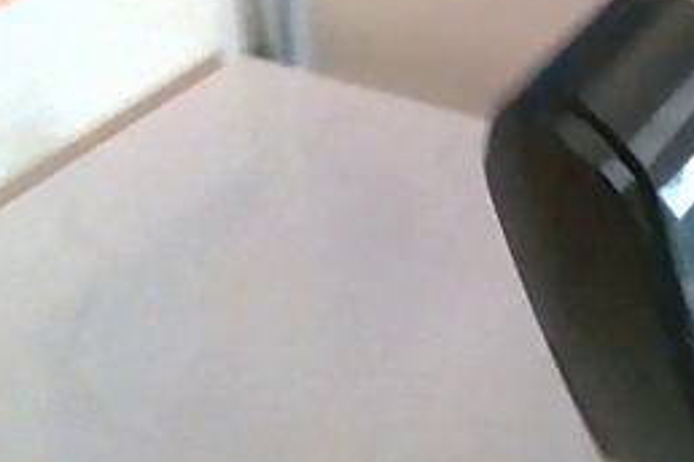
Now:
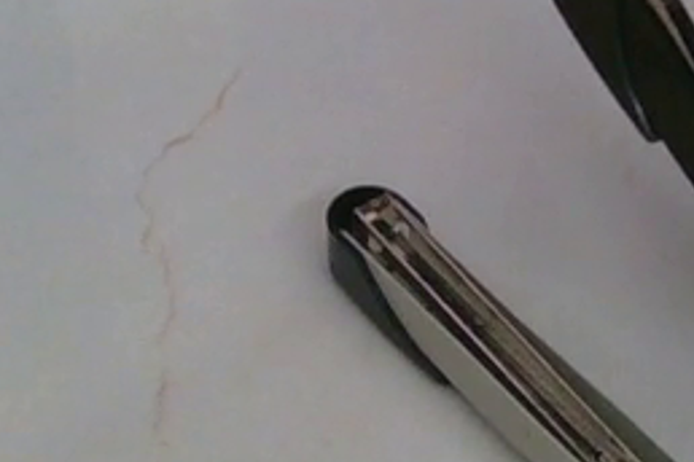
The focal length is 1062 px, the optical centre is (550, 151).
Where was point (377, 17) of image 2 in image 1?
[174, 450]
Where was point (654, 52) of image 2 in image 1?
moved
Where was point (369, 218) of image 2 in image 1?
out of view
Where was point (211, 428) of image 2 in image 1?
out of view
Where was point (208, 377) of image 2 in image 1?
out of view
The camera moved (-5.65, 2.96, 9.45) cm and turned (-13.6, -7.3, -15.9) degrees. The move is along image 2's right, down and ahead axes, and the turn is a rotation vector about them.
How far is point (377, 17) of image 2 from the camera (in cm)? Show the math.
Match in image 1: (174, 450)
Lens distortion: small
With the camera's turn undone = (174, 450) rotated by (13.6, 7.3, 15.9) degrees = (298, 99)
Shift in y = 99 − 17 = 82 px
Pixels from centre = 99 − 151 = -52 px
Depth = (focal length × move down − pixels from centre × move ahead) / shift = (1062 × 2.96 − (-52) × 9.45) / 82 = (3143.52 − (-491.4)) / 82 = 3634.92 / 82 = 44.3 cm
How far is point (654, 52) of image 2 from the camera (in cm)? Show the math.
Match in image 1: it moved, so can't triangulate
Depth by eye ≈ 29.9 cm
